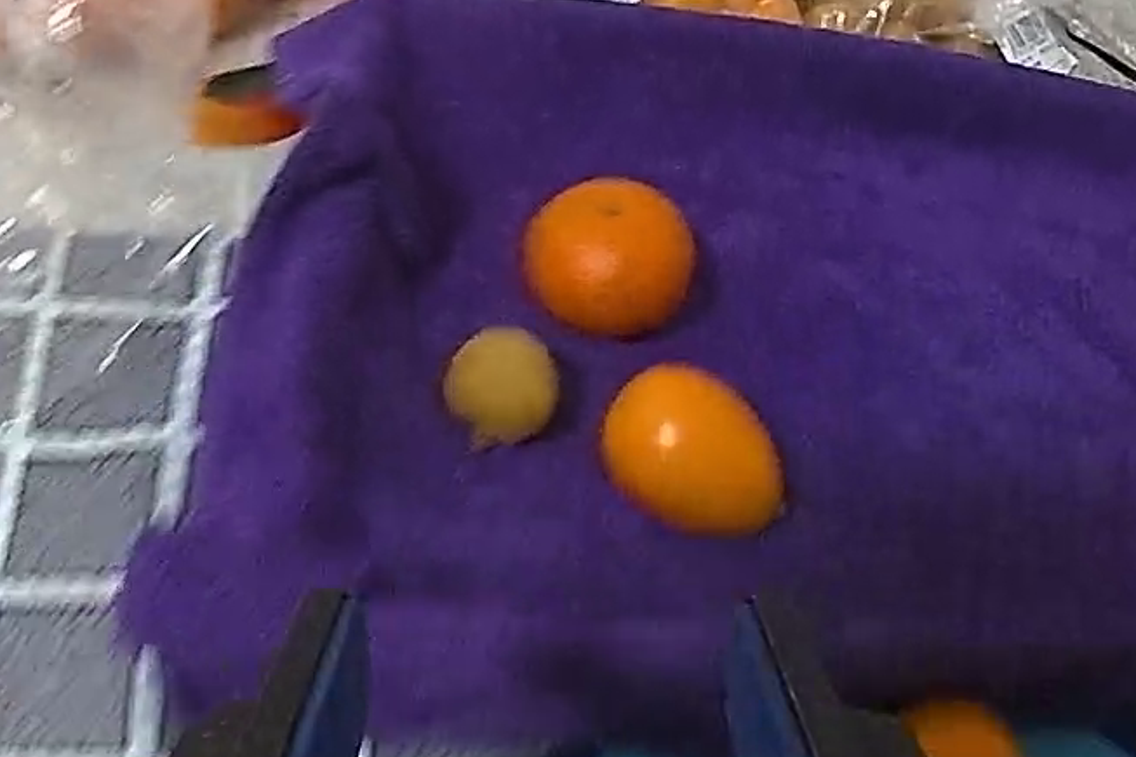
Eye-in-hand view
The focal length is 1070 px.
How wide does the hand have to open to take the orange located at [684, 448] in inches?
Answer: 1.2
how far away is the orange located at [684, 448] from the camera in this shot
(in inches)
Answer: 8.7
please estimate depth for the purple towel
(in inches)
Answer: 9.9
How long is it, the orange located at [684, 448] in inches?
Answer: 1.7
